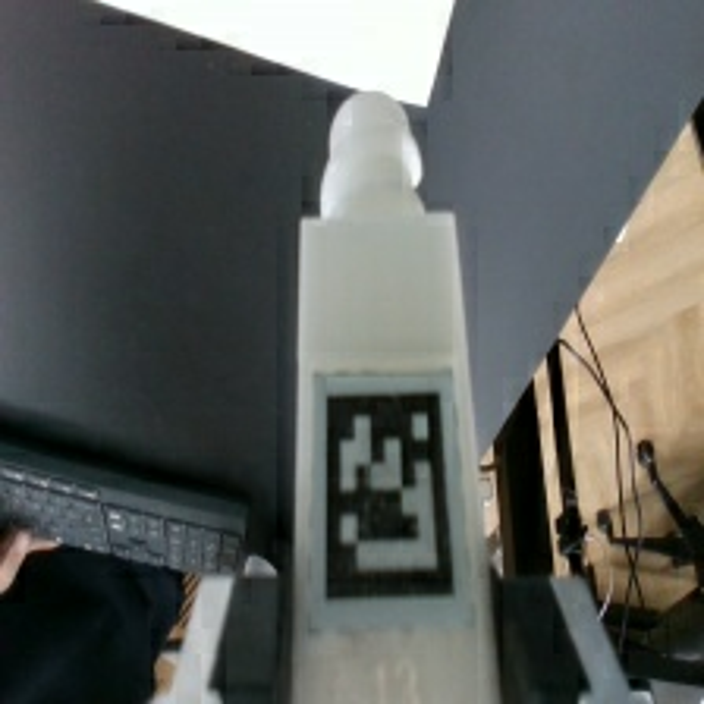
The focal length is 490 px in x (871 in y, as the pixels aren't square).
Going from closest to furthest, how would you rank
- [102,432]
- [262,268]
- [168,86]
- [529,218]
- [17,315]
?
[168,86], [529,218], [262,268], [17,315], [102,432]

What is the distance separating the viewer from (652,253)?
4.751ft

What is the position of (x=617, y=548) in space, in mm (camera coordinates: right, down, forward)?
(1194, 521, 2286)

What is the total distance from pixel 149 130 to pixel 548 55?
0.714 feet

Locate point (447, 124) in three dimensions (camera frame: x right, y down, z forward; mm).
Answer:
(50, -69, 274)

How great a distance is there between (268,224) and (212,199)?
0.035 metres

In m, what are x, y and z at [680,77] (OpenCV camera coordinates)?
(0.166, -0.078, 0.254)

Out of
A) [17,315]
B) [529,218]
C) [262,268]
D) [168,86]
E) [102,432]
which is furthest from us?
[102,432]

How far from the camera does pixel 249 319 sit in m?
0.368

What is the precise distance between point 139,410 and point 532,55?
1.173 ft

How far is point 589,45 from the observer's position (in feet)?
0.812

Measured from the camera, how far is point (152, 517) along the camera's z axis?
1.657 feet

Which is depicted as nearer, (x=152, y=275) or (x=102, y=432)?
(x=152, y=275)

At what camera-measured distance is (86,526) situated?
52.2 centimetres

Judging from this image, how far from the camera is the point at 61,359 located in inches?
15.90

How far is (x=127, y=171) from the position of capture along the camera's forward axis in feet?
0.983

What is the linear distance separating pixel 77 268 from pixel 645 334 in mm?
1715

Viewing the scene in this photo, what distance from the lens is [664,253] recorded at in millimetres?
1447

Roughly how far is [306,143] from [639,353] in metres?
1.711

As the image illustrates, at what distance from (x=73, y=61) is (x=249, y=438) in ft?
0.794

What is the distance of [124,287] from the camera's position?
13.97 inches

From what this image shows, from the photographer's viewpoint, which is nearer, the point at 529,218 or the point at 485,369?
the point at 529,218

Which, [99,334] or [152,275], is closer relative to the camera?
[152,275]
